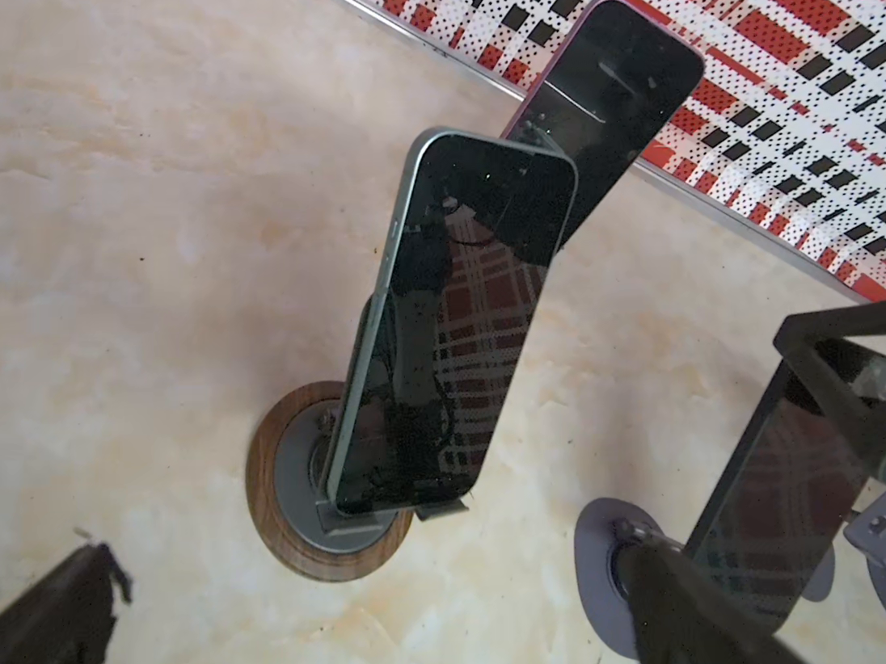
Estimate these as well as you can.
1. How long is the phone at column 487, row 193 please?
around 14.5 cm
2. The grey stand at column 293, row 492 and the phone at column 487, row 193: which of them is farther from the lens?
the grey stand
